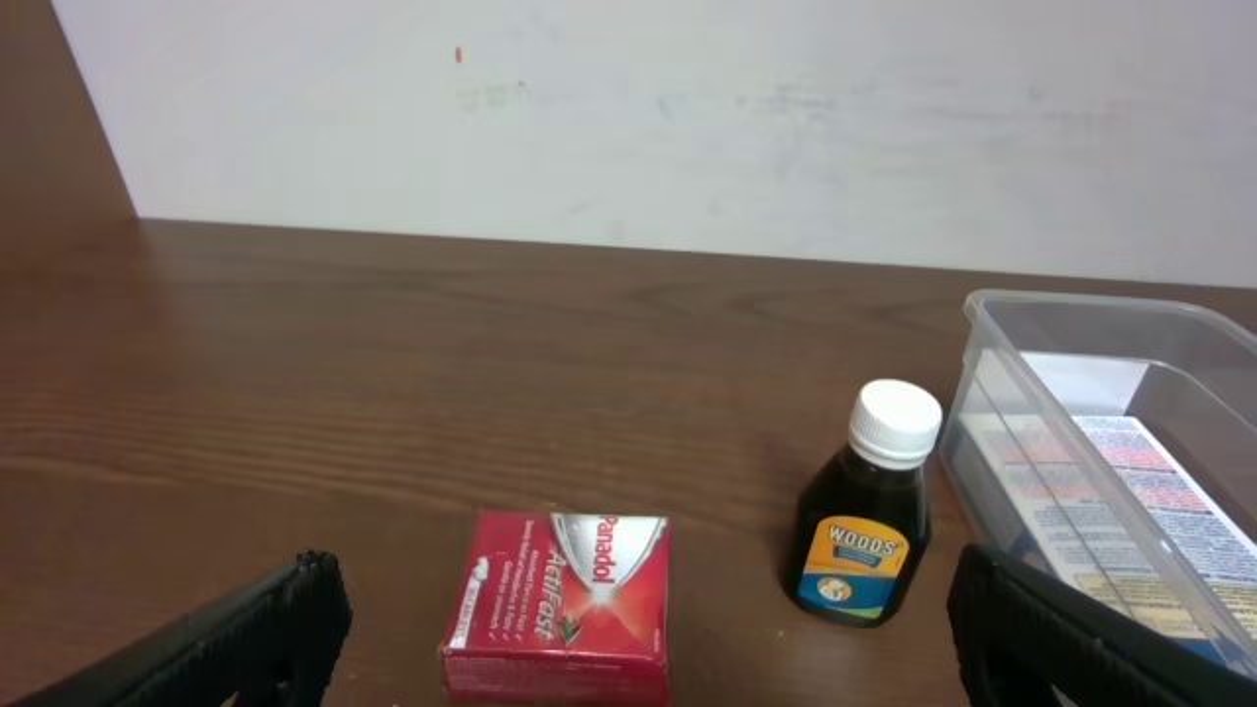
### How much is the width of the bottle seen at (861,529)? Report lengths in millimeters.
That'd be about 49 millimeters.

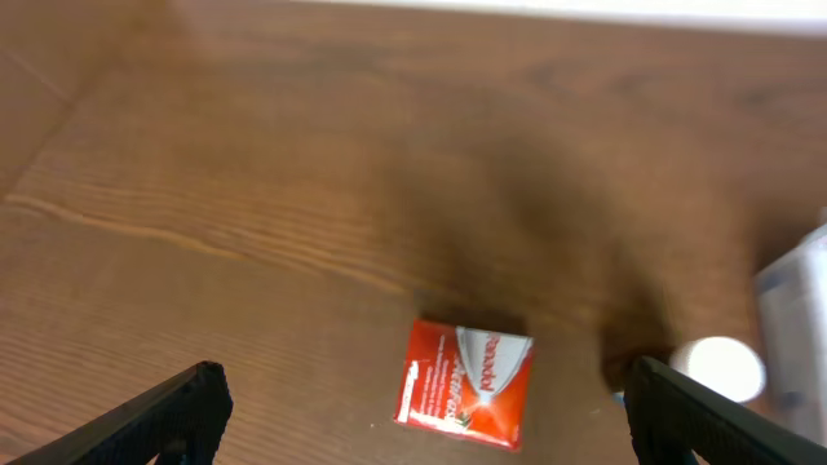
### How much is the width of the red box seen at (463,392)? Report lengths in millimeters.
That'd be about 81 millimeters.

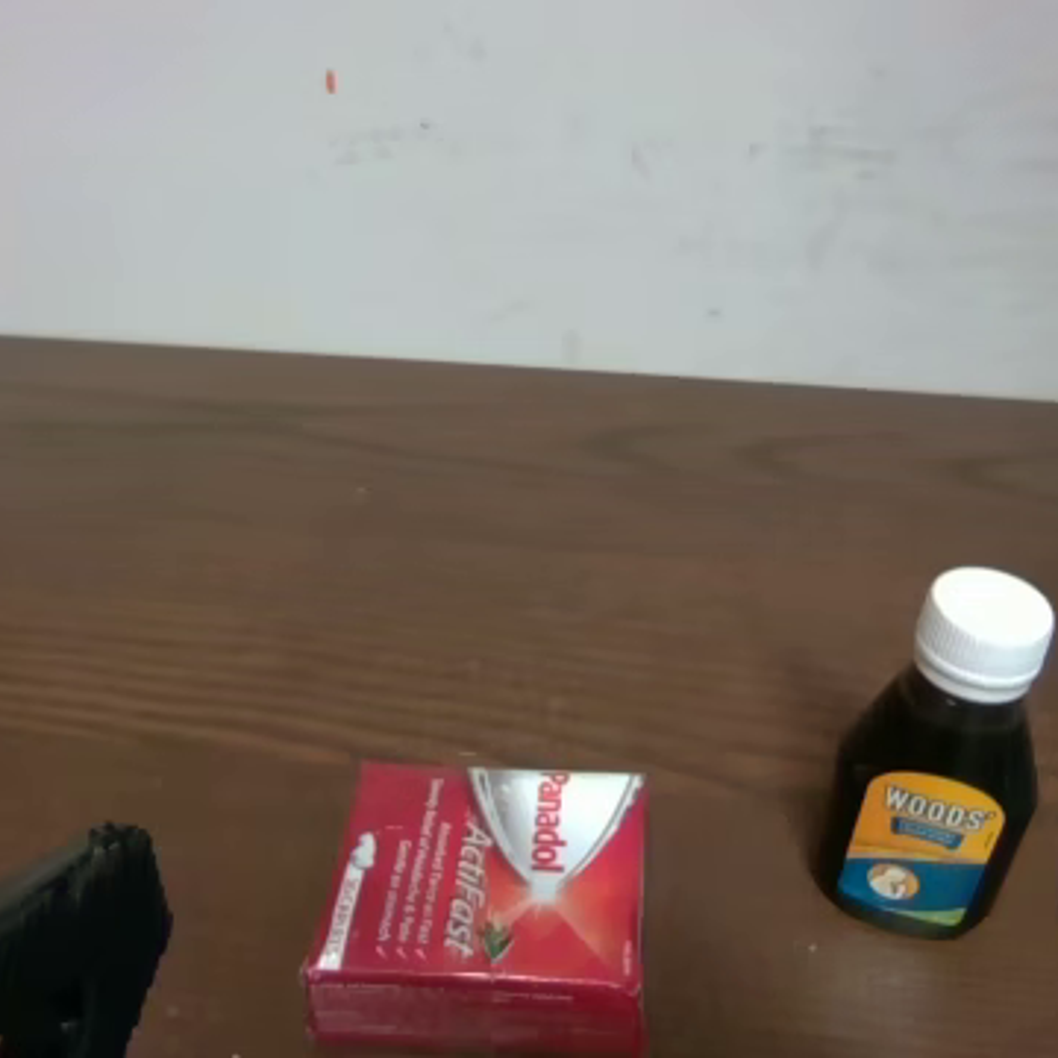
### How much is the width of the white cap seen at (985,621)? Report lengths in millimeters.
That'd be about 30 millimeters.

